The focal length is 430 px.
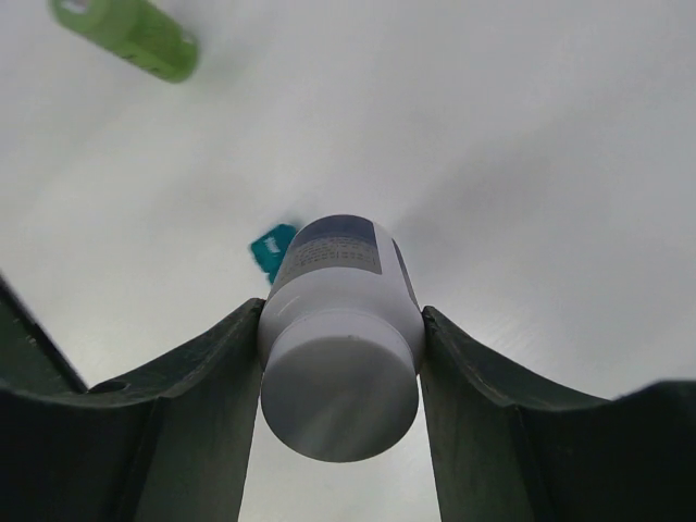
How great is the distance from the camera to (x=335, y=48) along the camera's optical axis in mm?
351

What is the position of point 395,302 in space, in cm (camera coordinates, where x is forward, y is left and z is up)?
(11.8, -1.3, -1.2)

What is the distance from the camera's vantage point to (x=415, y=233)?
1.137 feet

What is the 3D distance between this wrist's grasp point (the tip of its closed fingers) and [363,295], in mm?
36

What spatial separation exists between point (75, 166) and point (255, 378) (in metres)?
0.399

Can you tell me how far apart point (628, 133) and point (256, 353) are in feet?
1.038

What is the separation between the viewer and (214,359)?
0.304ft

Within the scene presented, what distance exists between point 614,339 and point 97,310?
46.5 cm

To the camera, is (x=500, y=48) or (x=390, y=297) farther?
(x=500, y=48)

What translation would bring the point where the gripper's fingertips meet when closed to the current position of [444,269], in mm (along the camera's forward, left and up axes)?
(194, -79, 11)

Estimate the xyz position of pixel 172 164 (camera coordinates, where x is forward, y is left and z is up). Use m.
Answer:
(0.393, 0.164, 0.089)

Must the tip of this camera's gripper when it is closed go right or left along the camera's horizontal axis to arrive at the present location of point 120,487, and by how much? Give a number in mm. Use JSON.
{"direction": "left", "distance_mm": 30}

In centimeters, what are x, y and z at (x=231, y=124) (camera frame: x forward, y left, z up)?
(37.7, 10.5, 12.1)

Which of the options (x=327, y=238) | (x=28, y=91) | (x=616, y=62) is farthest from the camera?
(x=28, y=91)

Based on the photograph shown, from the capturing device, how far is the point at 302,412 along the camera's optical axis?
104mm

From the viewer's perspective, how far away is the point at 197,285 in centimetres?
39.6

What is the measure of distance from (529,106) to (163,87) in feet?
1.042

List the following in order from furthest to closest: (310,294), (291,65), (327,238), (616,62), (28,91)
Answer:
(28,91) → (291,65) → (616,62) → (327,238) → (310,294)

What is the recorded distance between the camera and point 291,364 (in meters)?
0.100

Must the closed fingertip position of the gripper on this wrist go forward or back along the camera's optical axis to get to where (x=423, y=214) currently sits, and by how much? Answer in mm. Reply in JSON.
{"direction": "forward", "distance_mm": 195}

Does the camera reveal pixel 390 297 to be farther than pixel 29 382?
No

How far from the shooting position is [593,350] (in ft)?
1.058

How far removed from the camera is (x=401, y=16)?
337mm

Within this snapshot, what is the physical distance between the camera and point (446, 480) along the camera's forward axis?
103 millimetres

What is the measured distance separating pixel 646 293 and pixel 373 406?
0.298 m

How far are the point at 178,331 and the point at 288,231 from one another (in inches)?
6.07

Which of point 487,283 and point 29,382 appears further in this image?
point 29,382
